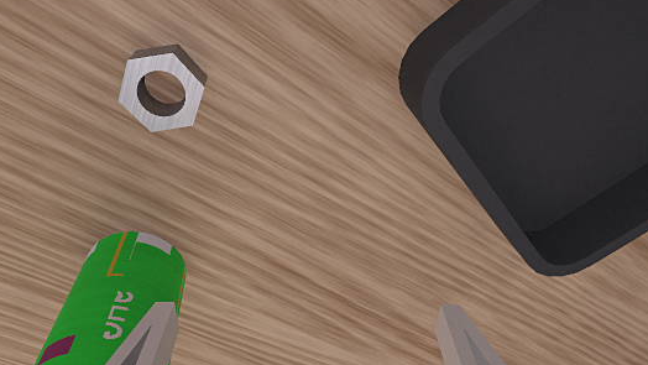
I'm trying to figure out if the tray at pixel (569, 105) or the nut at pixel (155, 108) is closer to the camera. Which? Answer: the nut
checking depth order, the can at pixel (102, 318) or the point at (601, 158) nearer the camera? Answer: the can at pixel (102, 318)
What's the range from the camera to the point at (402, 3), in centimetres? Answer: 21.0 cm
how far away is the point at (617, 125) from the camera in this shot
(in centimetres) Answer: 25.2 cm
